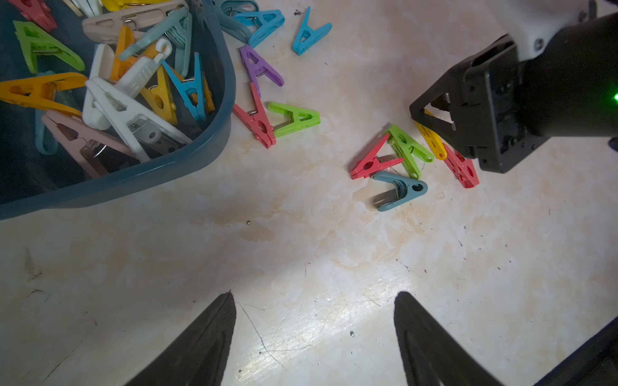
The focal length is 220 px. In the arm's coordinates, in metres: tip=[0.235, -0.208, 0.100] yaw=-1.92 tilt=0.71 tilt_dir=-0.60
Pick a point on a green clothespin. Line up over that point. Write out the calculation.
Green clothespin: at (406, 148)
Going straight down, the gripper lands at: (287, 275)
Offset right in the picture ≈ 0.118 m
Offset up in the picture ≈ 0.112 m
Picture right, in the arm's axes = (cos(yaw), sin(yaw)) = (cos(-1.92), sin(-1.92)) = (-0.342, -0.940)
Picture up, in the arm's axes = (-sin(yaw), cos(yaw)) = (0.940, -0.342)
Move = offset right × picture right + offset up × picture up = 0.118 × (-0.342, -0.940) + 0.112 × (0.940, -0.342) = (0.065, -0.149) m
Goal = tip + move = (0.235, -0.208) + (0.065, -0.149) = (0.300, -0.357) m
Distance to move = √(0.065² + (-0.149)²) = 0.163 m
Lined up to begin with (within 0.02 m)? 0.163 ≥ 0.02, so no
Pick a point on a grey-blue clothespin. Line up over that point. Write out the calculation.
Grey-blue clothespin: at (410, 188)
Going straight down, the gripper lands at: (287, 275)
Offset right in the picture ≈ 0.114 m
Offset up in the picture ≈ 0.072 m
Picture right, in the arm's axes = (cos(yaw), sin(yaw)) = (cos(-1.92), sin(-1.92)) = (-0.342, -0.940)
Picture up, in the arm's axes = (-sin(yaw), cos(yaw)) = (0.940, -0.342)
Move = offset right × picture right + offset up × picture up = 0.114 × (-0.342, -0.940) + 0.072 × (0.940, -0.342) = (0.029, -0.132) m
Goal = tip + move = (0.235, -0.208) + (0.029, -0.132) = (0.264, -0.340) m
Distance to move = √(0.029² + (-0.132)²) = 0.135 m
Lined up to begin with (within 0.02 m)? 0.135 ≥ 0.02, so no
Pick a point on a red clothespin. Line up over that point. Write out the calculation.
Red clothespin: at (256, 122)
Going straight down, the gripper lands at: (287, 275)
Offset right in the picture ≈ -0.030 m
Offset up in the picture ≈ 0.119 m
Picture right, in the arm's axes = (cos(yaw), sin(yaw)) = (cos(-1.92), sin(-1.92)) = (-0.342, -0.940)
Picture up, in the arm's axes = (-sin(yaw), cos(yaw)) = (0.940, -0.342)
Move = offset right × picture right + offset up × picture up = -0.030 × (-0.342, -0.940) + 0.119 × (0.940, -0.342) = (0.122, -0.012) m
Goal = tip + move = (0.235, -0.208) + (0.122, -0.012) = (0.357, -0.220) m
Distance to move = √(0.122² + (-0.012)²) = 0.123 m
Lined up to begin with (within 0.02 m)? 0.123 ≥ 0.02, so no
